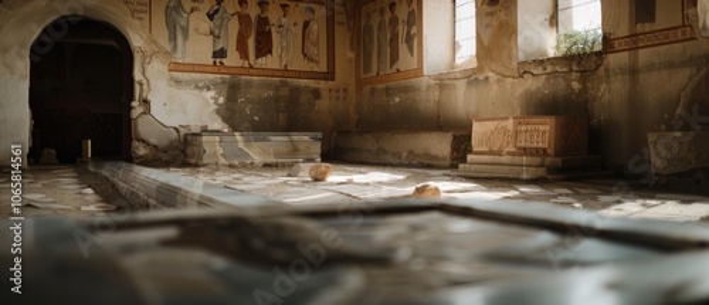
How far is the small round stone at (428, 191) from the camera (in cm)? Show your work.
Edges: (412, 193), (441, 193)
Real span ≈ 24.8 cm
Apparent span = 441 − 412 = 29 px
Focal length ≈ 530 px
Distance from the camera = focal length × real span / apparent span = 530 × 24.8 / 29 = 453.2 cm
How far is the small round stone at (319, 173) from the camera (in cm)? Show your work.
Edges: (308, 171), (332, 171)
Real span ≈ 29.0 cm
Apparent span = 332 − 308 = 24 px
Distance from the camera = focal length × real span / apparent span = 530 × 29.0 / 24 = 640.4 cm
